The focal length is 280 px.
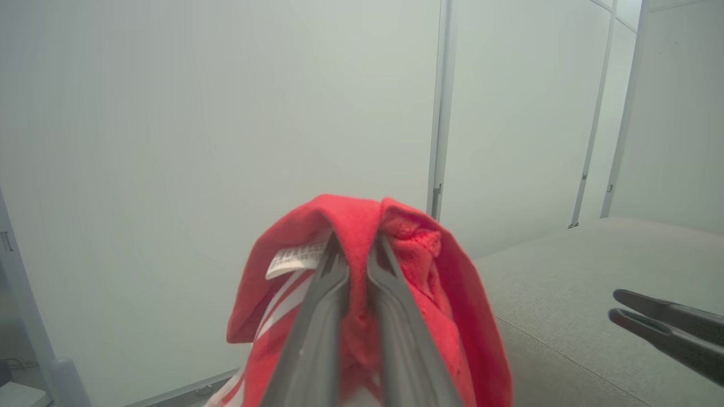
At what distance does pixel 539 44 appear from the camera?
102.2 cm

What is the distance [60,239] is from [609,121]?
206.6 cm

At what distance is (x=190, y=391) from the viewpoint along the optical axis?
2.126 ft

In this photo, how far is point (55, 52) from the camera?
0.405 meters

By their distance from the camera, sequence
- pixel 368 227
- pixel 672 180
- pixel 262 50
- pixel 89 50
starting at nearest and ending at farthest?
1. pixel 368 227
2. pixel 89 50
3. pixel 262 50
4. pixel 672 180

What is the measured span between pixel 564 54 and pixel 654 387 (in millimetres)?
1233

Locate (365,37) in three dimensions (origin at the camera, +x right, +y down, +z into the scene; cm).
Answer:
(1.0, -39.0, 67.4)

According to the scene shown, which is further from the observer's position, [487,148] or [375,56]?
[487,148]

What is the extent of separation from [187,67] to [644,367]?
2.821 feet

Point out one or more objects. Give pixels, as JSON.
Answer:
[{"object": "red clothing", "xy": [447, 294]}, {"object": "tag", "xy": [293, 259]}]

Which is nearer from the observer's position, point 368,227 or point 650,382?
point 368,227

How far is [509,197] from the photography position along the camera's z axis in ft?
3.774

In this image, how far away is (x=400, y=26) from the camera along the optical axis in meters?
0.718

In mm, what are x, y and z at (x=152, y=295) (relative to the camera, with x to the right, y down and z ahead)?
(-425, 201, 557)

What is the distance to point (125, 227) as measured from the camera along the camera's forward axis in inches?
19.99

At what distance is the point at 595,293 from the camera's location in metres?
0.508

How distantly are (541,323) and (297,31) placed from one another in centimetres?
72.7

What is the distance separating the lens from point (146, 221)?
52.4 cm
